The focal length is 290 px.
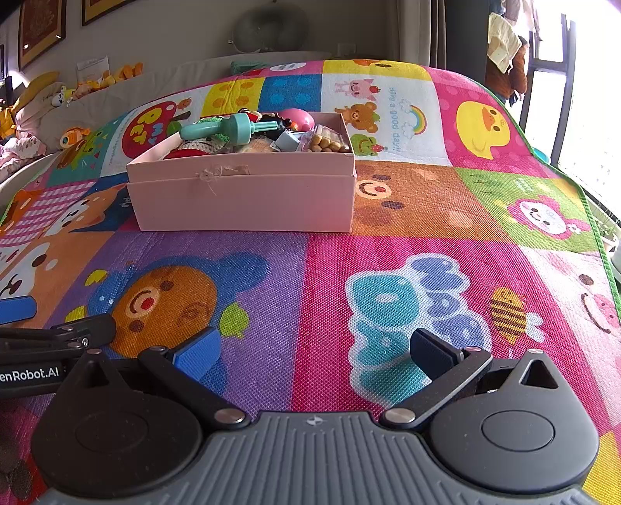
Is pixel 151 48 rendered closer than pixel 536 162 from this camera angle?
No

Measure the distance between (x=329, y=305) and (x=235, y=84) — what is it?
0.452 m

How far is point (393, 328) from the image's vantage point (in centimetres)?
16.2

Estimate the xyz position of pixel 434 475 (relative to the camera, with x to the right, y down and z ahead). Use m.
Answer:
(0.021, 0.038, 0.038)

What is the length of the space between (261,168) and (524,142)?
1.623ft

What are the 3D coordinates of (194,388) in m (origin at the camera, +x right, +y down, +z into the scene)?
(-0.032, 0.033, 0.066)

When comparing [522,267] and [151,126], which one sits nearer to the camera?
[522,267]

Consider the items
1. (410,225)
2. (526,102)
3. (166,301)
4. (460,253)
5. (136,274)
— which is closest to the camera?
(166,301)

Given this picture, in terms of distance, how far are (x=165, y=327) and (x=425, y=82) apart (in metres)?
0.530

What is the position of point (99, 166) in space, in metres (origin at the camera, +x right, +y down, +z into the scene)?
(-0.403, -0.180, 0.407)

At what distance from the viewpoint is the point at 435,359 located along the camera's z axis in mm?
104

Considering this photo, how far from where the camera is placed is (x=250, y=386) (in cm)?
13.2

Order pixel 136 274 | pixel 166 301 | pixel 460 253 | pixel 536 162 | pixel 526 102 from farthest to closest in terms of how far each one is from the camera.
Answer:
pixel 526 102 > pixel 536 162 > pixel 460 253 > pixel 136 274 > pixel 166 301

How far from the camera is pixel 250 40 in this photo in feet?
3.051

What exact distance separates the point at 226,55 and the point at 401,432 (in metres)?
1.428

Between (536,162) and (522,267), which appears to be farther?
(536,162)

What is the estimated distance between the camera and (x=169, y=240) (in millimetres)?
231

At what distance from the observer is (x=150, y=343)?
14.8 cm

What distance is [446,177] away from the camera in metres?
0.351

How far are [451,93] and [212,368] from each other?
538 mm

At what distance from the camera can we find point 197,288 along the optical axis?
18.7cm

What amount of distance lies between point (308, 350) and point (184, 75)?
127.6 cm

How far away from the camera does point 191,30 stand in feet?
3.129
